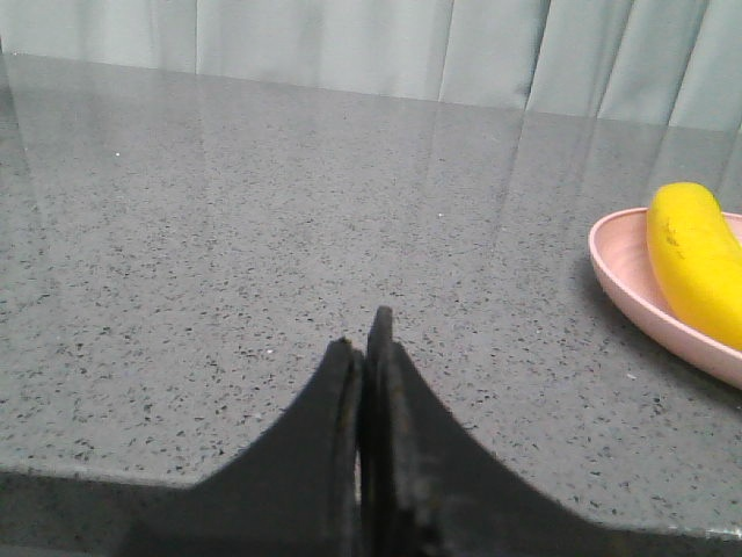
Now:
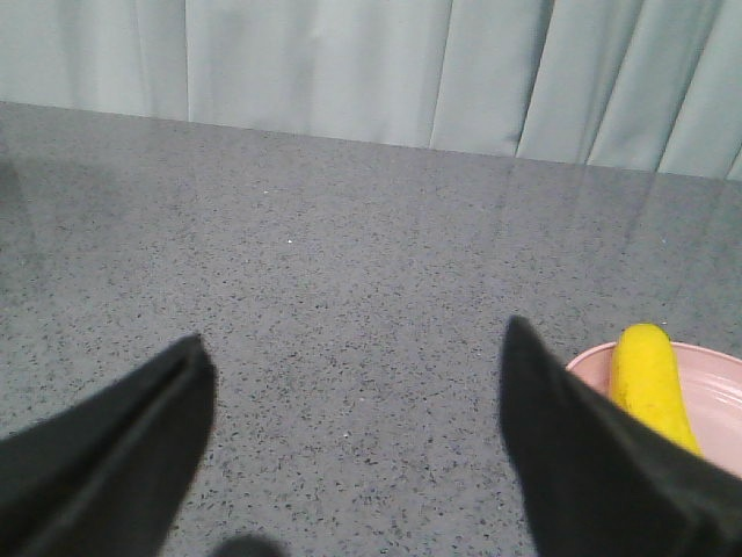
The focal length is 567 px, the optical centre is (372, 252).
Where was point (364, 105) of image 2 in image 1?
[373, 55]
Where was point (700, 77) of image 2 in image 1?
[707, 26]
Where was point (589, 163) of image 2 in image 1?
[600, 116]
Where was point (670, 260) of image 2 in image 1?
[692, 179]
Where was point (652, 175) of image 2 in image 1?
[663, 128]
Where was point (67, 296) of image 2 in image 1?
[72, 171]
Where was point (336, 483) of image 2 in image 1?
[362, 303]
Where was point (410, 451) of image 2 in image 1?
[440, 287]
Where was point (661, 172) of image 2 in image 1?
[672, 125]
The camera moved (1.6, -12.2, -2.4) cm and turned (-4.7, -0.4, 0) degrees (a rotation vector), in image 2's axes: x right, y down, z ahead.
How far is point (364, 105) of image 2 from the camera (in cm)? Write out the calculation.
In image 1: (373, 55)
Lens distortion: small
With the camera's turn undone = (373, 55) rotated by (4.7, 0.4, 0) degrees = (377, 1)
Shift in y = 1 - 105 = -104 px
Pixels from centre = 1 - 252 = -251 px
Depth = (focal length · move down - pixels from centre · move ahead) / shift = (567 · (-12.2) - (-251) · (-2.4)) / (-104) = (-6917.4 - 602.4) / (-104) = -7519.8 / (-104) = 72.3 cm
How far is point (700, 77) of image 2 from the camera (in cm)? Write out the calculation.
In image 1: (707, 26)
Lens distortion: small
With the camera's turn undone = (707, 26) rotated by (4.7, 0.4, 0) degrees = (725, -31)
Shift in y = -31 - 77 = -108 px
Pixels from centre = -31 - 252 = -283 px
Depth = (focal length · move down - pixels from centre · move ahead) / shift = (567 · (-12.2) - (-283) · (-2.4)) / (-108) = (-6917.4 - 679.2) / (-108) = -7596.6 / (-108) = 70.3 cm
